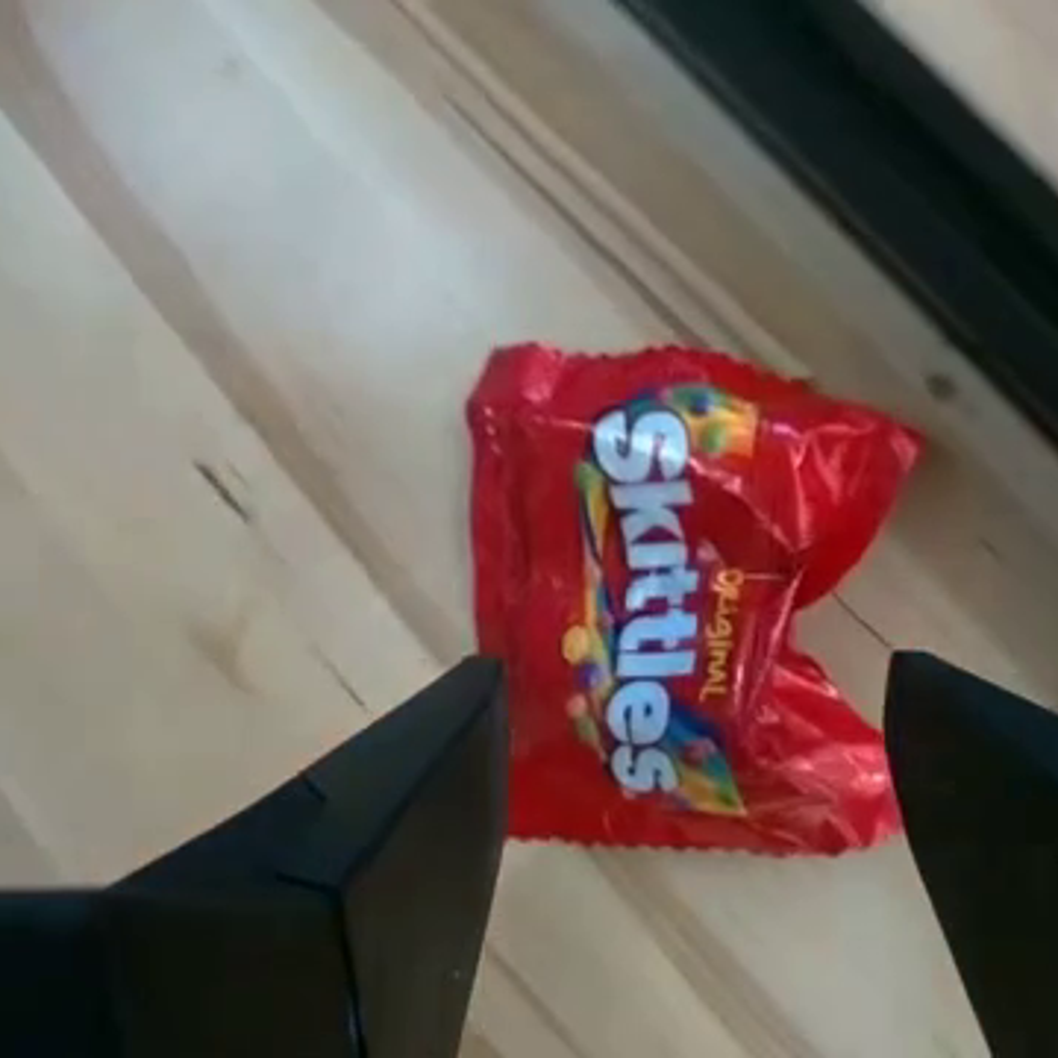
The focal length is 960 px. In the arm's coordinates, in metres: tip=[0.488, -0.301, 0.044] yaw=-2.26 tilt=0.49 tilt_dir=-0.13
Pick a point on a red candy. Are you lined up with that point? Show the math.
Red candy: pixel (683, 486)
Where the gripper would land: (743, 672)
Gap right in the picture ~ -0.009 m
Gap up in the picture ~ 0.026 m
Picture right, in the arm's axes = (cos(yaw), sin(yaw)) = (cos(-2.26), sin(-2.26)) = (-0.636, -0.772)
Picture up, in the arm's axes = (-sin(yaw), cos(yaw)) = (0.772, -0.636)
Move = gap right * picture right + gap up * picture up = -0.009 * (-0.636, -0.772) + 0.026 * (0.772, -0.636) = (0.026, -0.010) m
Goal = tip + move = (0.488, -0.301) + (0.026, -0.010) = (0.514, -0.311) m
Length of the move = sqrt(0.026**2 + (-0.010)**2) = 0.028 m
Lined up (within 0.02 m)? 0.028 >= 0.02, so no
